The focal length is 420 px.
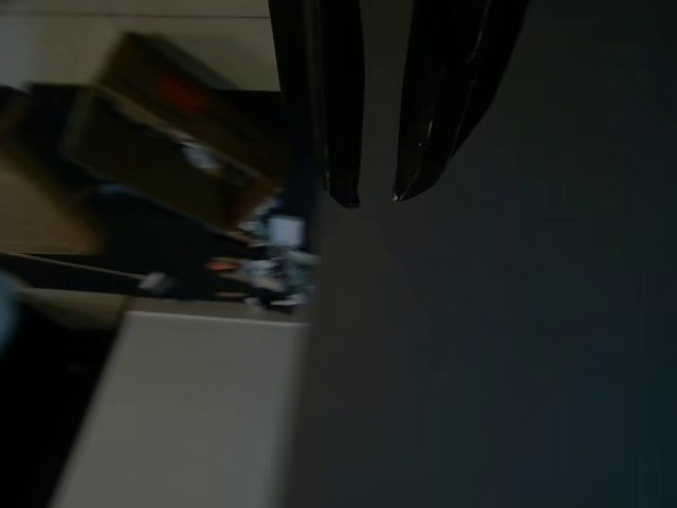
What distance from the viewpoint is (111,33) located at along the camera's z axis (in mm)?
893

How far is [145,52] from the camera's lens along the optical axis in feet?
2.93

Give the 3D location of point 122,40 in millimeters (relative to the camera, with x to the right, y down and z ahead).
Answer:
(-453, -455, 869)

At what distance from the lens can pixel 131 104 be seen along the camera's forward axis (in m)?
0.86

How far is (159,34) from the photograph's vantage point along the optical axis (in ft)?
2.91

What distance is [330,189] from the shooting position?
89 mm

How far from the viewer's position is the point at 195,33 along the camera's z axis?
880 mm

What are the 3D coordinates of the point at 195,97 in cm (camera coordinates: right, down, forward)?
(-32.6, -36.5, 94.4)

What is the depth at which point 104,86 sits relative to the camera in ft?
2.71

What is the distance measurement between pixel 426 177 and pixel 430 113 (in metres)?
0.02

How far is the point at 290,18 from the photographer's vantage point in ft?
0.21

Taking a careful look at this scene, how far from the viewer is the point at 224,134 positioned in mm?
967

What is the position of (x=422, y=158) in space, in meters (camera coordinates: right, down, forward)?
(0.016, -0.021, 0.085)
